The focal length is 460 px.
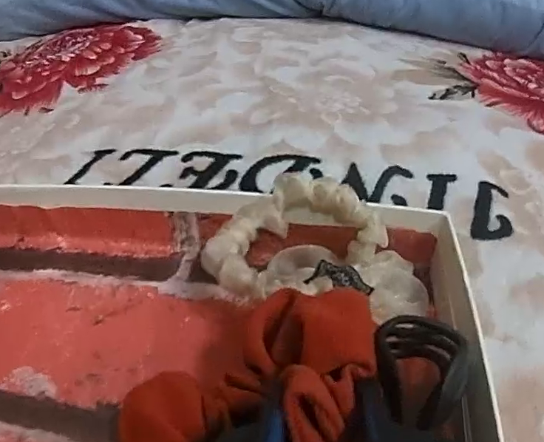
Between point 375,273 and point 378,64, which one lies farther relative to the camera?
point 378,64

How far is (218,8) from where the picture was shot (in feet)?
1.799

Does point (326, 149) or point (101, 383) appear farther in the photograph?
point (326, 149)

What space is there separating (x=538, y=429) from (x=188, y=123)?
289 mm

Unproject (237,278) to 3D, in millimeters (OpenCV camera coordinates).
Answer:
(-13, 22, 172)

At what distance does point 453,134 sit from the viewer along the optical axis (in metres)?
0.304

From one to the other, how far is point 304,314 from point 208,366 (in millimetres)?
67

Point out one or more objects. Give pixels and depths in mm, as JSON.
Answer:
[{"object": "tray", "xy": [457, 262], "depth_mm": 170}, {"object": "cream scrunchie", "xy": [298, 233], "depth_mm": 197}, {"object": "red scrunchie", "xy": [306, 336], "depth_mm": 116}, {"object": "black hair clip", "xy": [420, 358], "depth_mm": 127}]

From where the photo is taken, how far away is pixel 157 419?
0.120 m

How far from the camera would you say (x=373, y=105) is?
34.4 centimetres

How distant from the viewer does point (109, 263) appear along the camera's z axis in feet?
0.699

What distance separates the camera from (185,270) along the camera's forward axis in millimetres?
209

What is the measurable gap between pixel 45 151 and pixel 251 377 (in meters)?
0.265

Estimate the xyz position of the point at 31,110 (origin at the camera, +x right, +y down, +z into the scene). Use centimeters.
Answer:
(-22.6, -10.8, 37.7)

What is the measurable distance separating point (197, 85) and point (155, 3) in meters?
0.263

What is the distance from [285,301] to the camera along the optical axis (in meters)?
0.135

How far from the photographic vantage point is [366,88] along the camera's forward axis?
1.217 feet

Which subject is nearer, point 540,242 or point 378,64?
point 540,242
